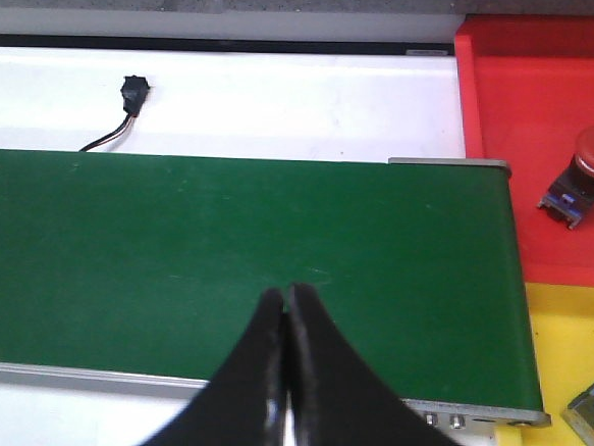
The forward distance from the fingertips along the gripper's axis to the small black connector at x=136, y=88 is 37.1 centimetres.
In the gripper frame, the vertical correction needed to align with the red tray at x=536, y=73 is 0.9 centimetres up.
Measured from the fingertips, the smooth green conveyor belt is 23.0 centimetres away.
The forward distance from the fingertips along the gripper's axis to the yellow tray at x=570, y=315 is 19.1 centimetres.
The lateral offset of the small black connector at x=136, y=88 from the gripper fingertips is 14.2 centimetres to the left.
With the gripper as reference, the yellow tray at x=570, y=315 sits to the right.
